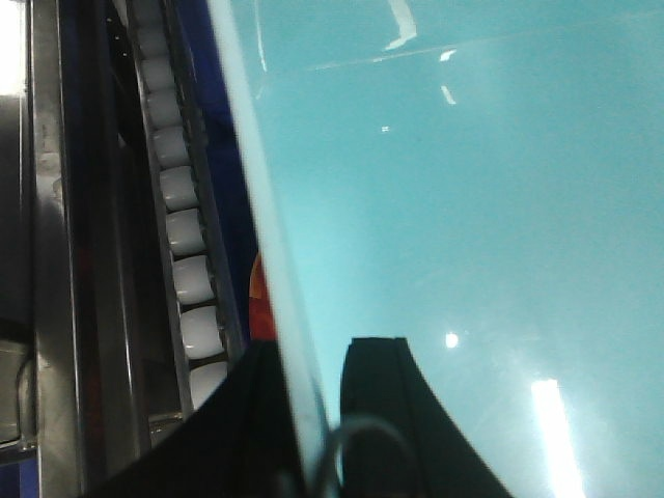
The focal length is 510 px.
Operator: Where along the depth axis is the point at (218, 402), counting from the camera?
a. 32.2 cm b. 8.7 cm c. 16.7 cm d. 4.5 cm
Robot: b. 8.7 cm
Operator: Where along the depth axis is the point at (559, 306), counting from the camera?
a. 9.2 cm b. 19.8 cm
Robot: b. 19.8 cm
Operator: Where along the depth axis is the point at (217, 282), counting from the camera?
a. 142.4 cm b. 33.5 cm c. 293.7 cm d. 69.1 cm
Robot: b. 33.5 cm
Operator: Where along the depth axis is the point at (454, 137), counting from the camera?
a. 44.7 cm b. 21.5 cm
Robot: b. 21.5 cm
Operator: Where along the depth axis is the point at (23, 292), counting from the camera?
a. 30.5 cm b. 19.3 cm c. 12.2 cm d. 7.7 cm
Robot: a. 30.5 cm
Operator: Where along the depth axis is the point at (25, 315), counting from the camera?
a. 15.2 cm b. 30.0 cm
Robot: b. 30.0 cm
